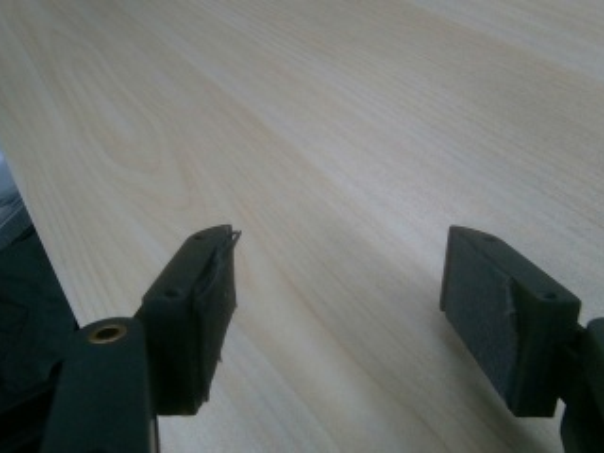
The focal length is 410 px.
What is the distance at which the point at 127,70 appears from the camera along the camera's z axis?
8.89 inches

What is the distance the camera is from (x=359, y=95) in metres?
0.166

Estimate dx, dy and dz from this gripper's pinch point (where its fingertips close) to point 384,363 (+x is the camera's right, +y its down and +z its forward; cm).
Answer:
(1.6, 3.4, 1.0)

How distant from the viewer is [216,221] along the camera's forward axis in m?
0.164

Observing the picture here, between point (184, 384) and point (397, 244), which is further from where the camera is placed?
point (397, 244)

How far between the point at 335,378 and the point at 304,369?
0.010 metres

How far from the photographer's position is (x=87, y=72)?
23.9cm

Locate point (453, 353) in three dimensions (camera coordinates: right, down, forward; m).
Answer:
(0.043, 0.036, 0.117)

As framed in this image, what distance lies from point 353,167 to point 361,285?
0.150 feet

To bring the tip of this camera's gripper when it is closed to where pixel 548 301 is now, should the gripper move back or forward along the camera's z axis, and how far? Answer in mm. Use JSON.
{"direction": "back", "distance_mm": 46}

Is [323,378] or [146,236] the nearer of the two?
[323,378]

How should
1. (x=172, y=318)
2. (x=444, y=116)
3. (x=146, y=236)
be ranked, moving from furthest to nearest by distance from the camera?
(x=146, y=236) → (x=444, y=116) → (x=172, y=318)

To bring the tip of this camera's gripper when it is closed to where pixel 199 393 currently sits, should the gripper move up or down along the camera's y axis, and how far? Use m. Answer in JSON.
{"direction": "down", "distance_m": 0.023}

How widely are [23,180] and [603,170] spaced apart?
10.11 inches

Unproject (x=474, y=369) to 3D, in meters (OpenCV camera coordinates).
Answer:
(0.048, 0.040, 0.114)

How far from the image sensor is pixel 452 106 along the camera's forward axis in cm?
14.9

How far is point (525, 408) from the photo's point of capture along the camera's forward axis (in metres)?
0.073

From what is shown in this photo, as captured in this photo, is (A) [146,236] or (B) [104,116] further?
(B) [104,116]

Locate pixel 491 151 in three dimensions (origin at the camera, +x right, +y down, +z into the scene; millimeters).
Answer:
(64, -25, 137)

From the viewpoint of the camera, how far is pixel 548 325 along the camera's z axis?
2.65 inches

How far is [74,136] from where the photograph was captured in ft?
0.712

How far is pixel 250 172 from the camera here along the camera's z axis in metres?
0.168

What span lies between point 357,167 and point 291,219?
31mm

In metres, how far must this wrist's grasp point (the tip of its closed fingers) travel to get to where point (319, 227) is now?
0.036

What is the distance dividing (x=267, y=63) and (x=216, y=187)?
0.066m

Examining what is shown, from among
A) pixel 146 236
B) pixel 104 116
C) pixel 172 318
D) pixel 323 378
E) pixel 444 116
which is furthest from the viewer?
pixel 104 116

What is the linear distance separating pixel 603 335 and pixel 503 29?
0.134m
